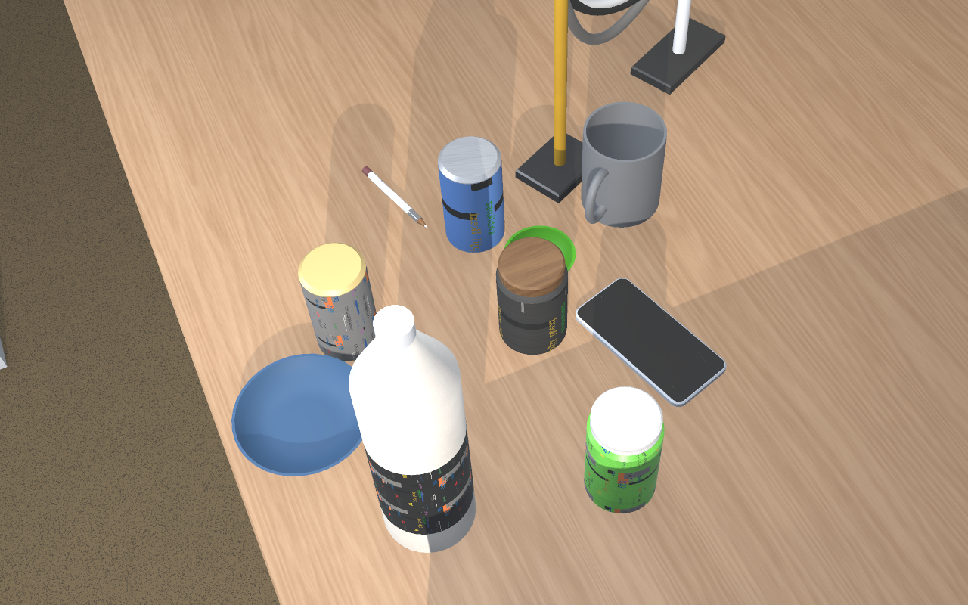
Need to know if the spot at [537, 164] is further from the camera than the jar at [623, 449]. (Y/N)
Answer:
Y
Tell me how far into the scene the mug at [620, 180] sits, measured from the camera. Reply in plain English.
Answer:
That's 48.2 in.
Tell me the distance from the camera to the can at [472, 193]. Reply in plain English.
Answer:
About 46.9 in.
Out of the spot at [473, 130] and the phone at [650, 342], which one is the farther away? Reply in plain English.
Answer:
The spot at [473, 130], by depth.
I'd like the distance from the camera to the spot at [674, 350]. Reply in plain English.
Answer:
I'd estimate 46.4 in.
